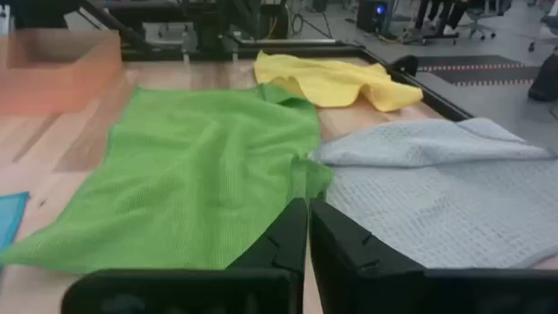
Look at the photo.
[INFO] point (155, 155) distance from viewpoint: 0.35 m
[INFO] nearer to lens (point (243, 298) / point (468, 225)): point (243, 298)
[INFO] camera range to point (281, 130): 0.41 m
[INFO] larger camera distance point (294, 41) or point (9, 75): point (294, 41)
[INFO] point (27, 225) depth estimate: 0.26 m
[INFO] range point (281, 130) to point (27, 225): 0.29 m
